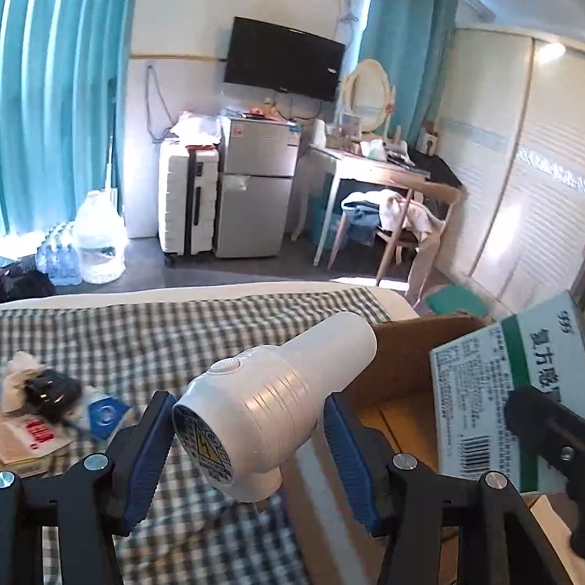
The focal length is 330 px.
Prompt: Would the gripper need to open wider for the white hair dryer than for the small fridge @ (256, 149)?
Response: no

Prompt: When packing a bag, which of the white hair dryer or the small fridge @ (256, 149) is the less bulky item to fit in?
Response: the white hair dryer

